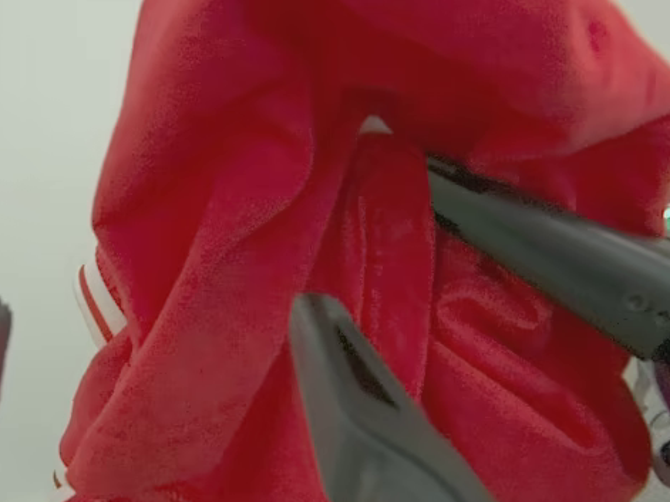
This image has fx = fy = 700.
Of pixel 548,370 and pixel 206,435, nearest the camera position is pixel 206,435.
The actual distance between pixel 206,435 and pixel 548,370 is close to 8.7 centimetres.
Of the pair pixel 581,189 and pixel 302,243, the one farther out is pixel 581,189.
The photo places pixel 384,167 at a depth of 17.4 centimetres.
By my estimate, pixel 487,369 is 18.6 centimetres from the camera.
The distance between the lens and pixel 527,478 is 17.5 centimetres.
